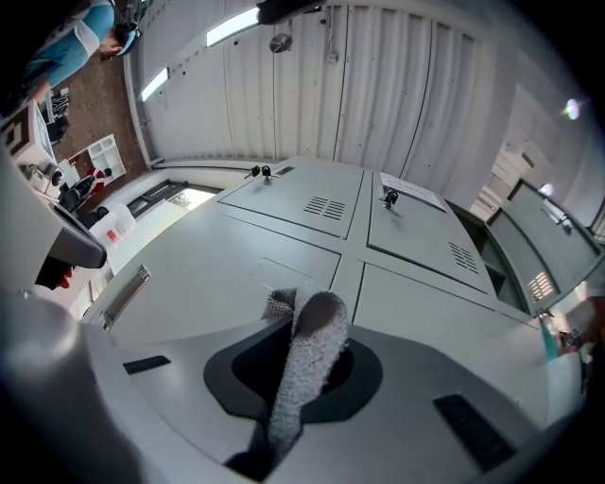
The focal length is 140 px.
dist the spot at pixel (417, 154) to the spot at pixel (390, 278) (mm): 1732
the spot at pixel (299, 272) distance to camera (mm): 156
the spot at pixel (405, 149) depth (mm): 1127
3D distance between the spot at pixel (323, 238) and the spot at pixel (405, 149) (mm): 1686
nearer the camera, the spot at pixel (323, 238) or the spot at pixel (379, 167): spot at pixel (323, 238)
Euclidean distance the spot at pixel (296, 133) to the spot at pixel (299, 272) (mm): 1808
distance from camera to the spot at pixel (390, 278) (mm): 154
